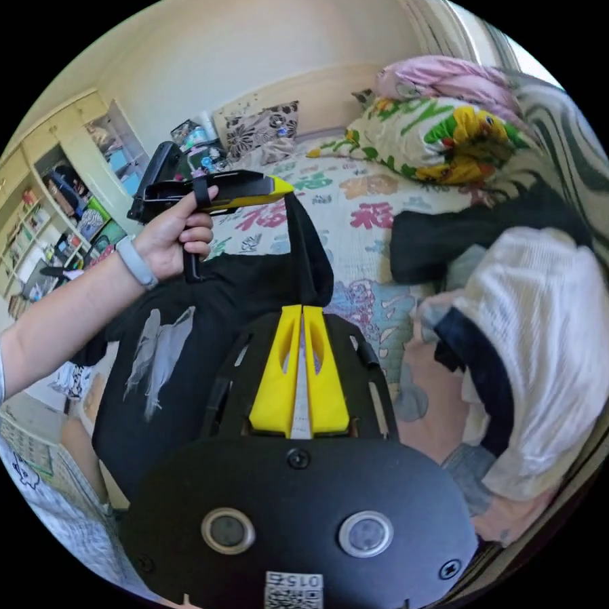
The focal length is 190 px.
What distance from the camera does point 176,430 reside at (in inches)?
8.35

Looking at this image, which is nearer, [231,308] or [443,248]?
[443,248]

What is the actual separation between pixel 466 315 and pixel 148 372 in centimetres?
47.6

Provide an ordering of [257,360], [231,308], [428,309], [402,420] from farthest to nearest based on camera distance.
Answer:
[231,308] → [428,309] → [402,420] → [257,360]

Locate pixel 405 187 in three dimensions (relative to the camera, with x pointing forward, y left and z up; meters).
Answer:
(0.431, -0.281, 0.327)

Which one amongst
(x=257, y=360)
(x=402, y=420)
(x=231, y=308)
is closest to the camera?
(x=257, y=360)

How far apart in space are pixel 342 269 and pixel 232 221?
0.436m

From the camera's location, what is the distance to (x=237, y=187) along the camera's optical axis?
0.193 m

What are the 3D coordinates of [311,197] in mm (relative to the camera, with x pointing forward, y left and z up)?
(497, -21, 304)

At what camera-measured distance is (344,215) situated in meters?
0.403

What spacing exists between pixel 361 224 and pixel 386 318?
0.728 ft

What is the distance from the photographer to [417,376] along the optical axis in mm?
164

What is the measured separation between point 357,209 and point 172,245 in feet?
1.265

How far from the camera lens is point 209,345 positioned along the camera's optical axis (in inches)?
11.38

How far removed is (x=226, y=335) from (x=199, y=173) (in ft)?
5.801

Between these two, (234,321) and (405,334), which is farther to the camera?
(234,321)

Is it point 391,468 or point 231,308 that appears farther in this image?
point 231,308

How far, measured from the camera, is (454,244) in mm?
205

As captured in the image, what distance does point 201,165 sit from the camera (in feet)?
4.074

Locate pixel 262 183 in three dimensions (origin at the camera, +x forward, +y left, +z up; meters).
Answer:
(0.198, 0.049, 0.144)

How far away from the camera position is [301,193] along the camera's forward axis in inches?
21.04

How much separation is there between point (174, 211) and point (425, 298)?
13.60 inches

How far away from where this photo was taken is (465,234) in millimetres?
208
